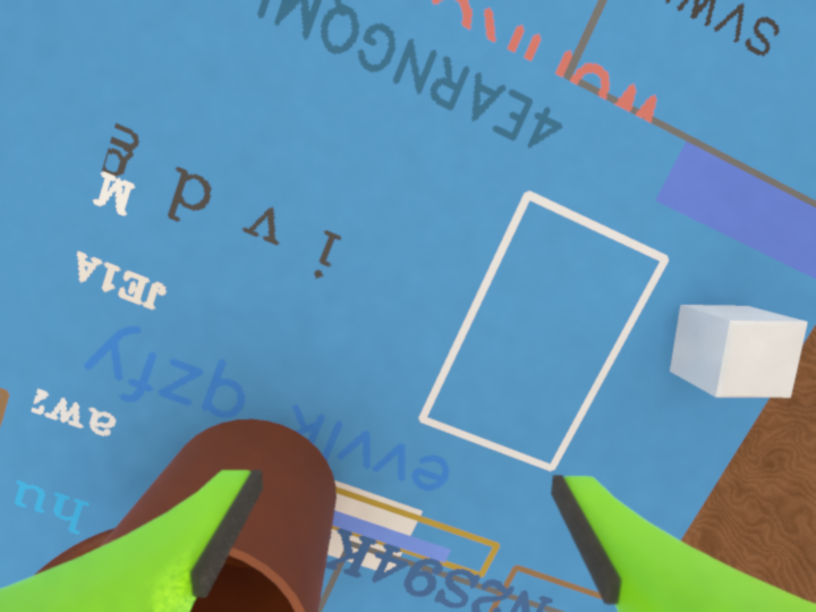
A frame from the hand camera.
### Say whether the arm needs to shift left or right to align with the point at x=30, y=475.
left

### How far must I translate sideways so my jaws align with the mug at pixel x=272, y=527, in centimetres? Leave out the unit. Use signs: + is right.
-4.8

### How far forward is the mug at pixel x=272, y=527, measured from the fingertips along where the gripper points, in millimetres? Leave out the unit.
59

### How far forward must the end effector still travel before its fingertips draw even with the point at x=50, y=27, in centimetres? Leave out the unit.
11.9

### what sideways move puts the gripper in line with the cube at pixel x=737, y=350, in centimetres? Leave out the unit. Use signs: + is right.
13.8

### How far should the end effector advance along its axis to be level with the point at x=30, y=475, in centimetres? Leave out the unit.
11.5

